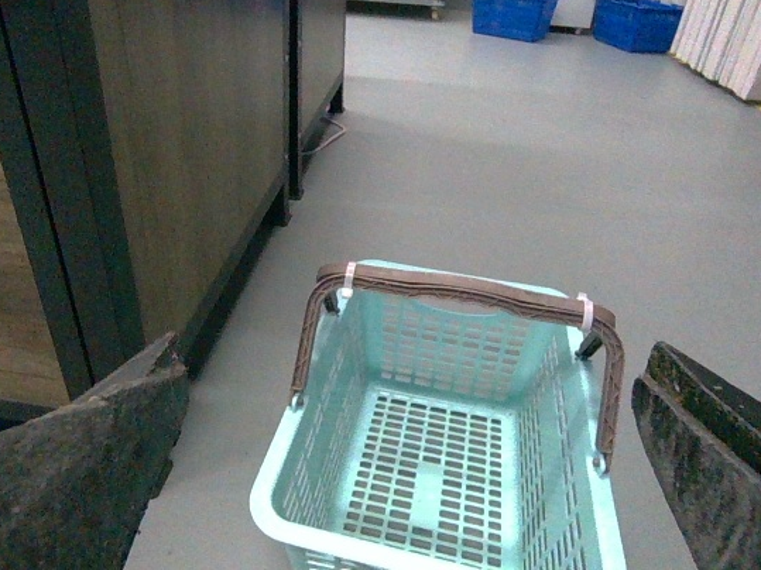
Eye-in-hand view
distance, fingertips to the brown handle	40.2 cm
